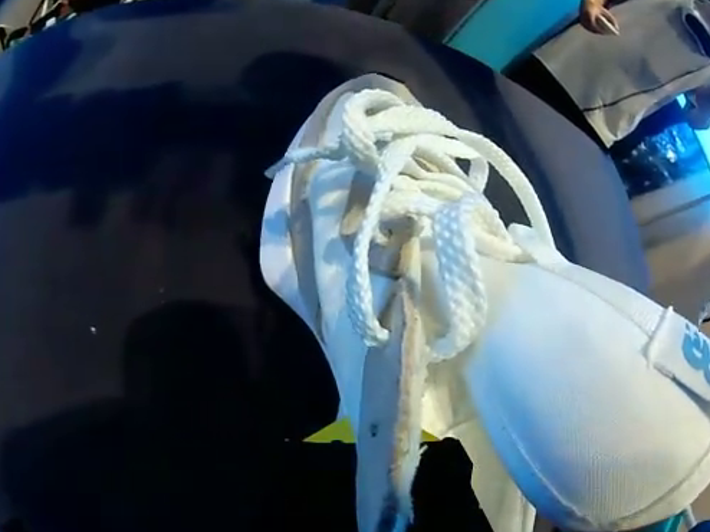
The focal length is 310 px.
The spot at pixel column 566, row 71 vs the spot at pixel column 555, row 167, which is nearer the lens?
the spot at pixel column 555, row 167
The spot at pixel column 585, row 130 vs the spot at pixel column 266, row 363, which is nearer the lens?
the spot at pixel column 266, row 363
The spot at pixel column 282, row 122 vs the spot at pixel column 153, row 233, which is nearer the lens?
the spot at pixel column 153, row 233
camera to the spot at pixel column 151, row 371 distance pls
about 12.9 centimetres
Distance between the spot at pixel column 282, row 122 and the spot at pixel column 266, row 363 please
about 16.8 centimetres
